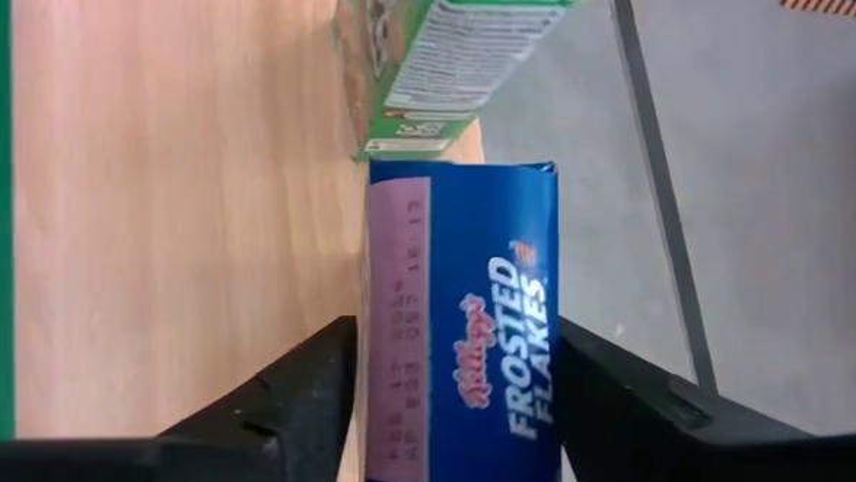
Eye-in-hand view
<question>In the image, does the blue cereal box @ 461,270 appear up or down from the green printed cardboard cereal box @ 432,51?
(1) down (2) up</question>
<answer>1</answer>
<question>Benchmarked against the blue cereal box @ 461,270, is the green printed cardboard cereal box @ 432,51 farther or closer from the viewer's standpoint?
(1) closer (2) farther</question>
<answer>2</answer>
